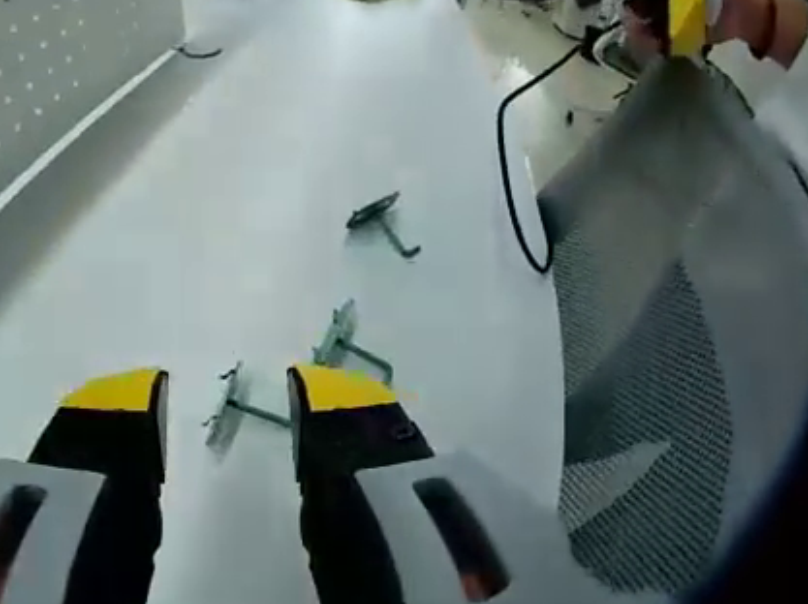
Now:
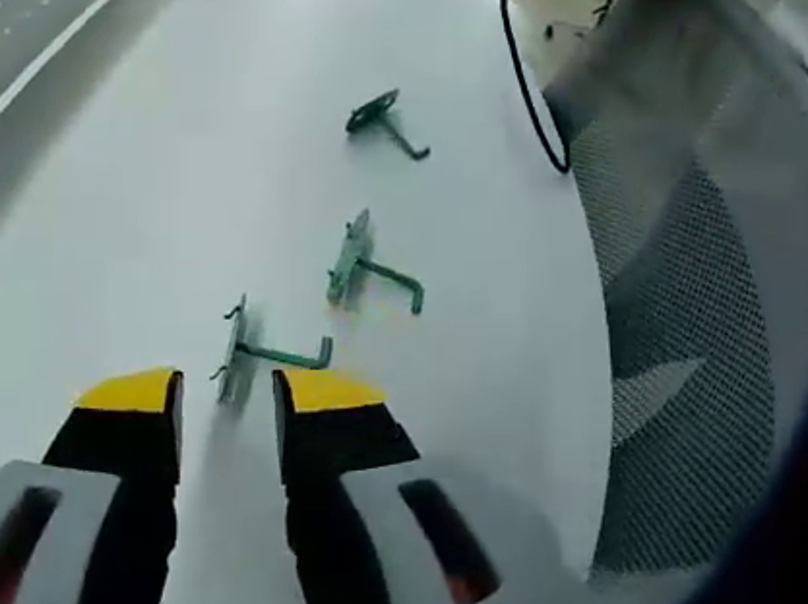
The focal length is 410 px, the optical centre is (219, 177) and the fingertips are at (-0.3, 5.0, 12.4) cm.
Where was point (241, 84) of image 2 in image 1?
[260, 174]
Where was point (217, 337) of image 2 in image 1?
[212, 392]
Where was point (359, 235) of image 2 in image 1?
[343, 320]
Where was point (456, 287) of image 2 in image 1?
[424, 371]
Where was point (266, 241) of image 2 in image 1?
[262, 317]
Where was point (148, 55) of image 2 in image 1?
[179, 135]
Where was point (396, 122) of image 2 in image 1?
[392, 222]
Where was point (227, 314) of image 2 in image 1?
[223, 375]
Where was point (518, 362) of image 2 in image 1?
[473, 439]
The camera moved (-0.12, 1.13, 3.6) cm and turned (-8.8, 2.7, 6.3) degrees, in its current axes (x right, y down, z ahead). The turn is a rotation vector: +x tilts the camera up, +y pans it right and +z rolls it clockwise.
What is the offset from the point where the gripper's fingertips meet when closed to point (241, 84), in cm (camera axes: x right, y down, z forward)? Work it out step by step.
Match in image 1: (260, 174)
Lens distortion: too large to triangulate
Depth by eye ≈ 27.9 cm
Right of the camera = (x − centre x) × depth / focal length = (241 − 219) × 27.9 / 410 = 1.5 cm
Down from the camera = (y − centre y) × depth / focal length = (84 − 177) × 27.9 / 410 = -6.3 cm
From the fingertips = (right, down, depth) − fingertips = (1.5, -6.3, 27.9) − (-0.3, 5.0, 12.4) = (1.8, -11.3, 15.5) cm
If I closed now, would that point be between the fingertips? no
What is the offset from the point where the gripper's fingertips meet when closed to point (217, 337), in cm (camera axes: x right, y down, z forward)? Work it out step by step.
Match in image 1: (212, 392)
Lens distortion: too large to triangulate
Depth by eye ≈ 16.6 cm
Right of the camera ≈ -0.1 cm
Down from the camera ≈ 6.8 cm
From the fingertips = (right, down, depth) − fingertips = (-0.1, 6.8, 16.6) − (-0.3, 5.0, 12.4) = (0.2, 1.8, 4.2) cm
If I closed now, would that point be between the fingertips? no
